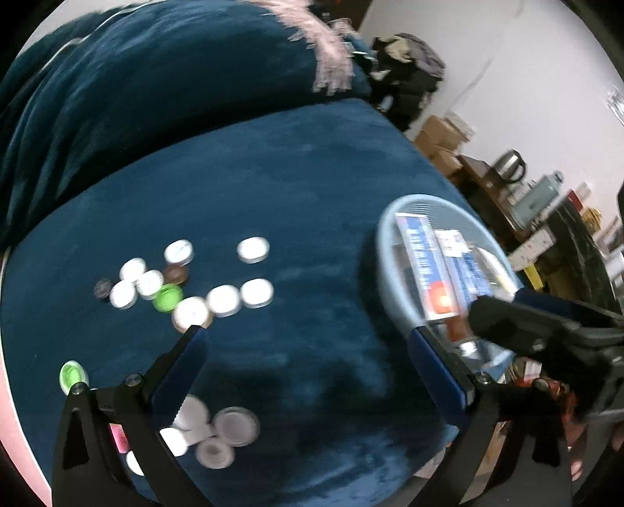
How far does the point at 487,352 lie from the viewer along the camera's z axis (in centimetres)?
19.0

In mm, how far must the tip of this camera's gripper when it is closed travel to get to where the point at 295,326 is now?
125

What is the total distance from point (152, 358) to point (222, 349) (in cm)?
7.8

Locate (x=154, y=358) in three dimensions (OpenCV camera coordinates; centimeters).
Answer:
(-15.7, 9.9, 19.1)

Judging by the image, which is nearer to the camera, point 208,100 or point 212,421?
point 212,421

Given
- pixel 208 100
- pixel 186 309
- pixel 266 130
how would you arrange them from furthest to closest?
pixel 266 130, pixel 208 100, pixel 186 309

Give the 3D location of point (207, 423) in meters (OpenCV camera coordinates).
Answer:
(-0.095, 0.150, 0.169)

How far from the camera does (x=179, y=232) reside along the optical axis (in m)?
0.275

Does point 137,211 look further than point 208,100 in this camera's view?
No

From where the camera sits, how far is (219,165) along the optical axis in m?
0.358

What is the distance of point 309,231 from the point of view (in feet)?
1.070

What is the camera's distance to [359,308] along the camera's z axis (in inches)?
10.99

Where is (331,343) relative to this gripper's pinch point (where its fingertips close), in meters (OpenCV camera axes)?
(0.023, 0.055, 0.116)

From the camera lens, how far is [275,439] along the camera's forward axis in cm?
17.8

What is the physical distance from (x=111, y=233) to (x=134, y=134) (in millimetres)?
178

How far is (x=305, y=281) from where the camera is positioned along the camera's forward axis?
28.2 centimetres

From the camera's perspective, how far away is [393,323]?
0.278 metres

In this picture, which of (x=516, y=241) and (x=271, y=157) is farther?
(x=516, y=241)

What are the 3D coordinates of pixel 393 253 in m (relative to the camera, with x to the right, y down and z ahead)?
(0.087, -0.007, 0.241)

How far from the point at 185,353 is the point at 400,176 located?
52.0cm

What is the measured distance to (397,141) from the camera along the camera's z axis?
0.587 metres

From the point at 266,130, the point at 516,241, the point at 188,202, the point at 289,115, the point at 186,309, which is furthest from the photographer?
the point at 516,241

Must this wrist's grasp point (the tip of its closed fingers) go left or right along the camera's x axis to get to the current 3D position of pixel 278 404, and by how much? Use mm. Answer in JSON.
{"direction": "left", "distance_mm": 31}

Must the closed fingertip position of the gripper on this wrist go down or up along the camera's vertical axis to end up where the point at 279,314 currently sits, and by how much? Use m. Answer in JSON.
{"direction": "down", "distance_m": 0.023}

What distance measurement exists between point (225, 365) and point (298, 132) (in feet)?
1.534

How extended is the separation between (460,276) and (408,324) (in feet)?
0.253

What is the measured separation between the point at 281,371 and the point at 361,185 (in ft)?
1.118
